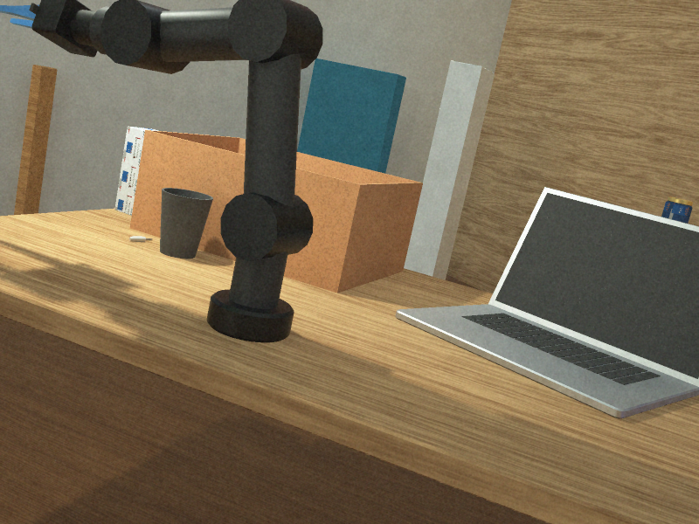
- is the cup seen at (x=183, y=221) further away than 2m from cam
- No.
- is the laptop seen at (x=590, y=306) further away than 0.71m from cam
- Yes.
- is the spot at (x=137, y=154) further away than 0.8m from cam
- Yes.
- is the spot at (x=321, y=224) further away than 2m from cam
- No.
